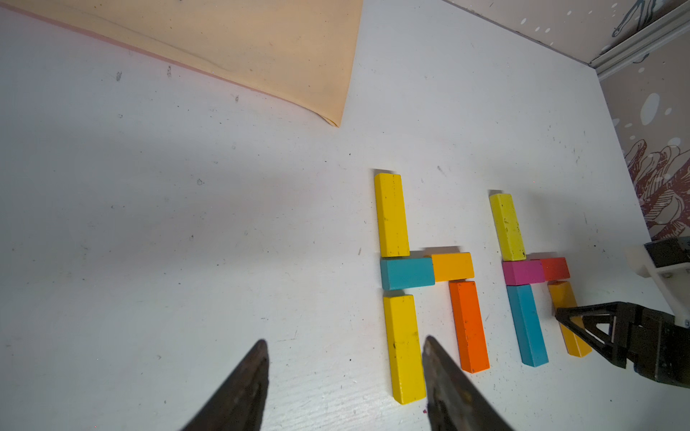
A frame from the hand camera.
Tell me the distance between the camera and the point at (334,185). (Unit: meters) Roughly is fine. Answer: Roughly 0.27 m
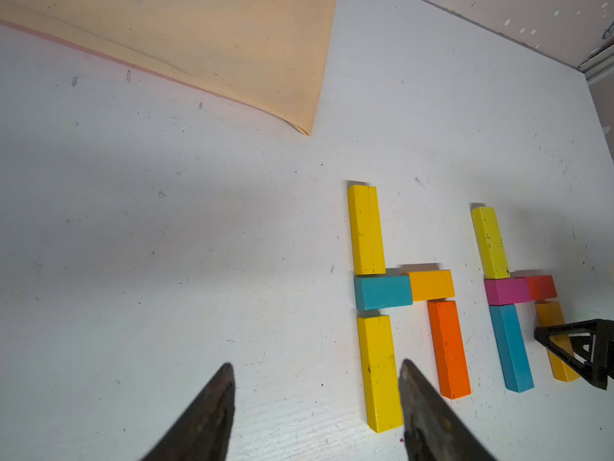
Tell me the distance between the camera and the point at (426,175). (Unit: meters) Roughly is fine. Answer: Roughly 0.34 m
